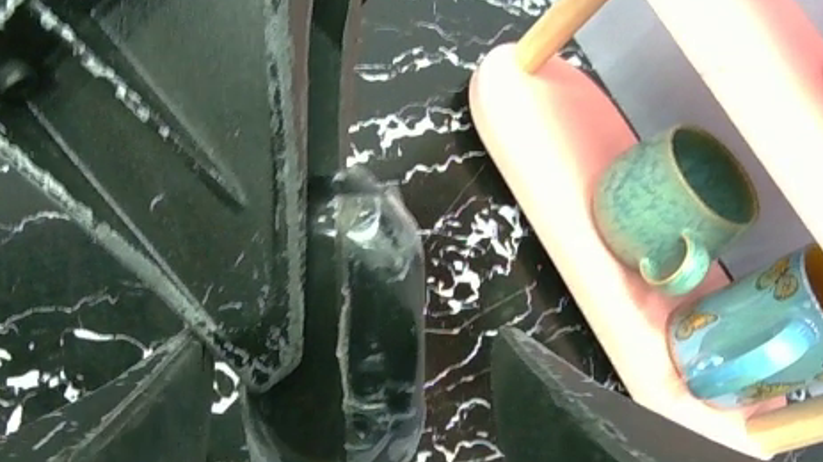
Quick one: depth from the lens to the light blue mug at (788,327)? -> 42.7 cm
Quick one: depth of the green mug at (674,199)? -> 48.5 cm
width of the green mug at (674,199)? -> 10.1 cm
